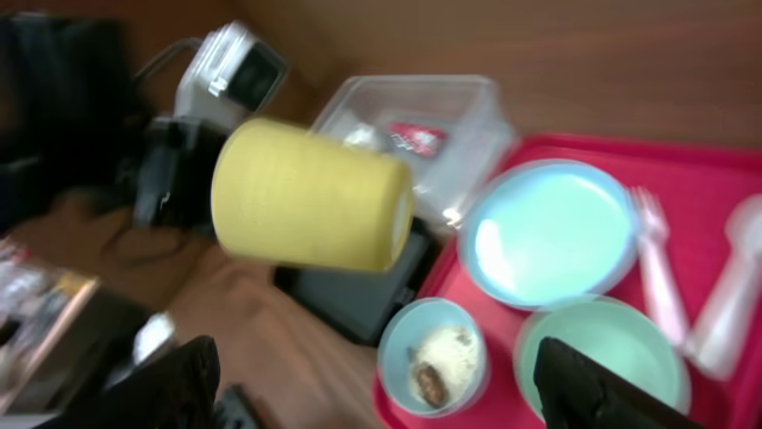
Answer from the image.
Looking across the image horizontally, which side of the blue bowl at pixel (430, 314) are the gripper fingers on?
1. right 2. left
2
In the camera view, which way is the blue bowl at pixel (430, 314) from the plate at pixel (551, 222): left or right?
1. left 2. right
1
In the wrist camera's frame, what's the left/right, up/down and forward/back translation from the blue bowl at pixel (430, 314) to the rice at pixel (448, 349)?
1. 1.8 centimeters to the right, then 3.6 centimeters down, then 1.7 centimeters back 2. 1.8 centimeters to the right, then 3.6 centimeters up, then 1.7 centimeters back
1
